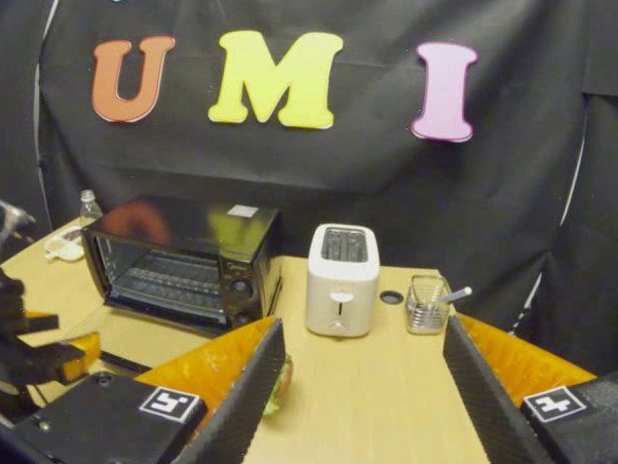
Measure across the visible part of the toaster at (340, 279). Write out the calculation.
Real size ~ 10.8 cm
Edges: (308, 278), (377, 282)
Size in the image = sqrt((377 - 308)**2 + (282 - 278)**2) = 69 px
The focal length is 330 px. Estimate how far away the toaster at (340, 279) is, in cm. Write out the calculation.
Depth = focal length * real size / size in the image = 330 * 10.8 / 69 = 51.7 cm
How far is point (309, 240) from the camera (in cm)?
89.9
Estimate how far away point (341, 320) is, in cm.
52.5
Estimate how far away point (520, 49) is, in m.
0.78
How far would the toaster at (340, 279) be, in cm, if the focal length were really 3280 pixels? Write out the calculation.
Depth = focal length * real size / size in the image = 3280 * 10.8 / 69 = 513.4 cm
